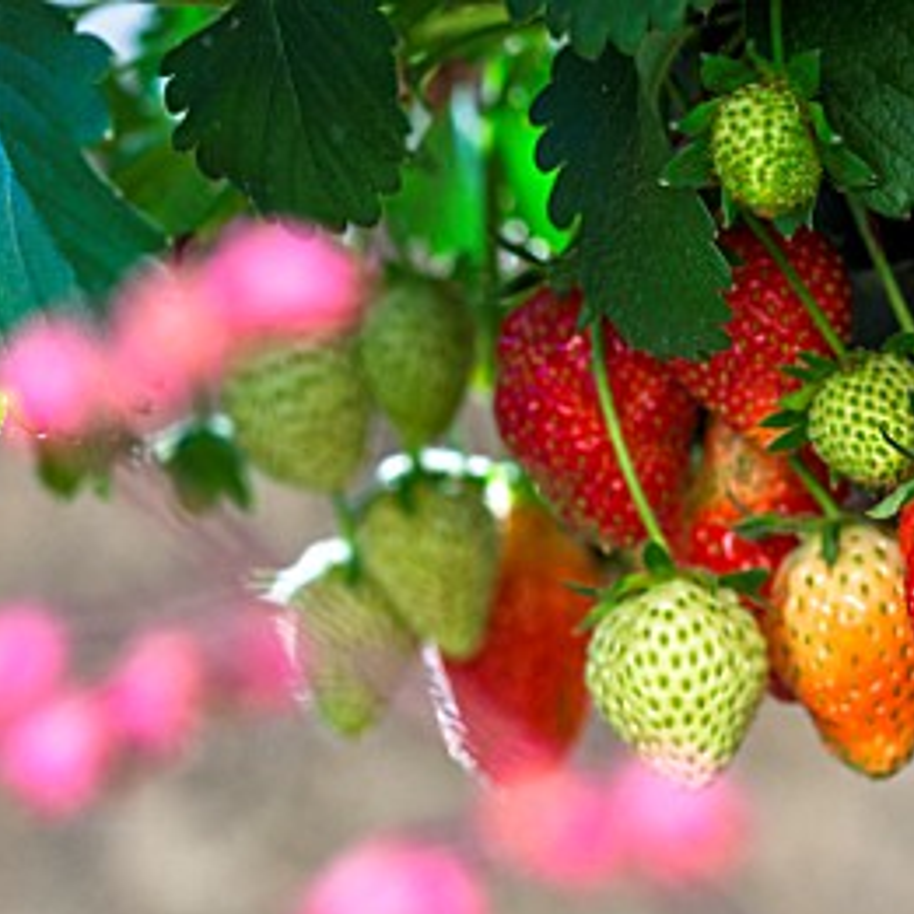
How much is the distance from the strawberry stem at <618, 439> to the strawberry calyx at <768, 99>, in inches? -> 3 inches
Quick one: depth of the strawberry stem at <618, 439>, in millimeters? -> 582 millimeters
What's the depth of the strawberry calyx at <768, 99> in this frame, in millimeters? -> 512 millimeters
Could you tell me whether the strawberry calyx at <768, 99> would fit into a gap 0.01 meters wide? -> no
